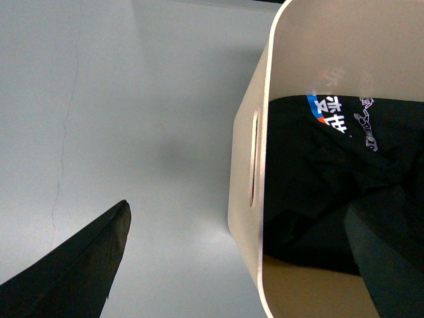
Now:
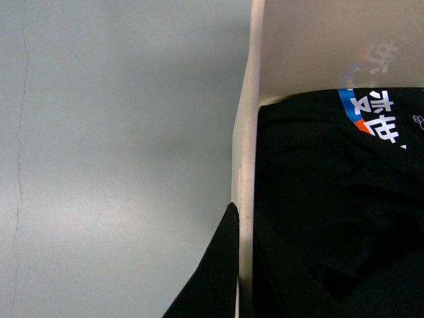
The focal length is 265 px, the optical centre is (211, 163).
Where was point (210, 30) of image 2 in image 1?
[215, 53]
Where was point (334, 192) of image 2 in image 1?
[304, 164]
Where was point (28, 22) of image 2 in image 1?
[79, 41]
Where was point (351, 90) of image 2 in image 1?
[315, 95]
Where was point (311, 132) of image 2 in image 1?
[287, 122]
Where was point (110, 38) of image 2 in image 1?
[141, 55]
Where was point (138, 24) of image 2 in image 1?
[162, 46]
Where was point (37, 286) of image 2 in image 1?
hidden
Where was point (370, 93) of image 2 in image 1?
[327, 98]
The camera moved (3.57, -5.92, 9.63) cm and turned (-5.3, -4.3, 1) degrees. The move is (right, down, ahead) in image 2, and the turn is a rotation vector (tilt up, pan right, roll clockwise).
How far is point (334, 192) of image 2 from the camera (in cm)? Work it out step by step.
Same point in image 1: (304, 164)
Lens distortion: small
Without the rotation = (304, 164) rotated by (5.3, 4.3, -1) degrees = (327, 137)
Disparity in y = 137 - 192 = -55 px
Pixels from centre = 137 - 163 = -26 px
Depth = (focal length × move down - pixels from centre × move ahead) / disparity = (265 × (-5.92) - (-26) × 9.63) / (-55) = (-1568.8 - (-250.38)) / (-55) = -1318.42 / (-55) = 24.0 cm
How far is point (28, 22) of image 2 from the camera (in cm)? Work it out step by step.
Same point in image 1: (79, 41)
Lens distortion: small
Without the rotation = (79, 41) rotated by (5.3, 4.3, -1) degrees = (95, 17)
Disparity in x = 95 - 28 = 67 px
Pixels from centre = 95 - 211 = -116 px
Depth = (focal length × move right - pixels from centre × move ahead) / disparity = (265 × 3.57 - (-116) × 9.63) / 67 = (946.05 - (-1117.08)) / 67 = 2063.13 / 67 = 30.8 cm
